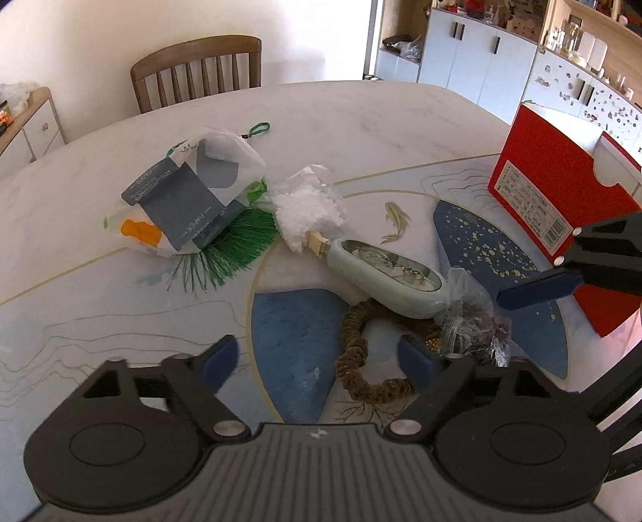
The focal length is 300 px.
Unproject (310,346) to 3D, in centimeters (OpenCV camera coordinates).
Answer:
(-0.4, 4.6, 17.1)

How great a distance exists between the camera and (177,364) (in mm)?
88

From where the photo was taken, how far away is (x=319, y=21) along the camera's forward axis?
35.23 inches

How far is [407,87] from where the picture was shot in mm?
488

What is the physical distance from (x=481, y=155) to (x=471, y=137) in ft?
0.17

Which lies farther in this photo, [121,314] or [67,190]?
[67,190]

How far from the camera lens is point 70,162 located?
0.29 m

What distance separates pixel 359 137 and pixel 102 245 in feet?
0.97

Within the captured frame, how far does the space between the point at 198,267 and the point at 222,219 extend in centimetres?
3.8

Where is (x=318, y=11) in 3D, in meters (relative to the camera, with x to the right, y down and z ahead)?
(0.002, -0.997, 0.857)

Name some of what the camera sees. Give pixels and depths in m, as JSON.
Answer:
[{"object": "red box", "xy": [558, 209], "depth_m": 0.205}]

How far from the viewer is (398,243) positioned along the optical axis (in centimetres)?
22.7

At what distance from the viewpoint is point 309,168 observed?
0.762 ft

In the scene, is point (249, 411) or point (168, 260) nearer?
point (249, 411)

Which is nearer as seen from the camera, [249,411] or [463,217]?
[249,411]

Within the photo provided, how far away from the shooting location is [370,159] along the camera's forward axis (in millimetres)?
300

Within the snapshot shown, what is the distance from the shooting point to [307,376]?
0.522ft

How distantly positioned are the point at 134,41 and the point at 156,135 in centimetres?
77.4
